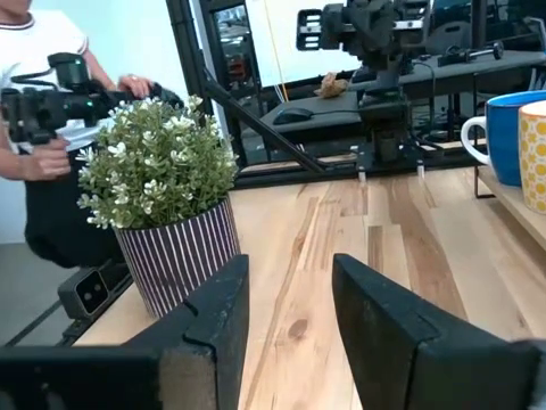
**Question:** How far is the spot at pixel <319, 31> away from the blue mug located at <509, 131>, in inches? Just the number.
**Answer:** 11.4

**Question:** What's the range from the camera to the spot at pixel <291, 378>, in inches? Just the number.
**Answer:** 12.1

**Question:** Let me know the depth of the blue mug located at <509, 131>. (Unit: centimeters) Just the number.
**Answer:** 44.3

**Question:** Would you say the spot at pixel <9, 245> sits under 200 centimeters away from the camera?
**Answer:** no

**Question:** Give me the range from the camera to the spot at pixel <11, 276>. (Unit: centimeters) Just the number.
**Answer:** 236.5

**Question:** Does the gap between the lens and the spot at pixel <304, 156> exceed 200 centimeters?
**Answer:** no

